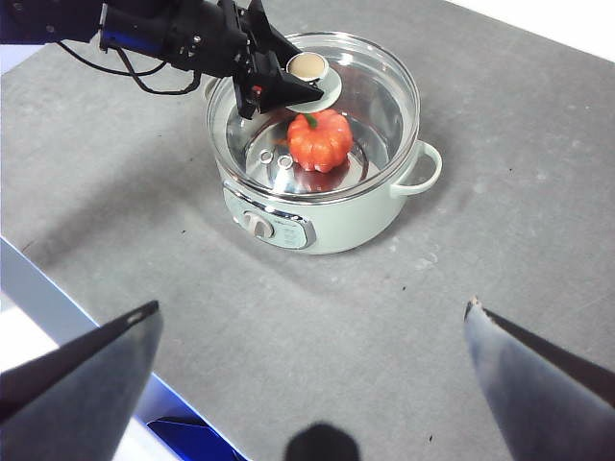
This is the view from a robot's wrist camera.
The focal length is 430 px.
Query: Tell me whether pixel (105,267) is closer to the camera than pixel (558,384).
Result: no
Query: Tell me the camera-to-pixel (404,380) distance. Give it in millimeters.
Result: It's about 476mm away.
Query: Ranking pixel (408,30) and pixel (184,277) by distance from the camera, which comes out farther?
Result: The farther one is pixel (408,30).
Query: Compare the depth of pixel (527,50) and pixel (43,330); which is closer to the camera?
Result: Pixel (43,330) sits closer.
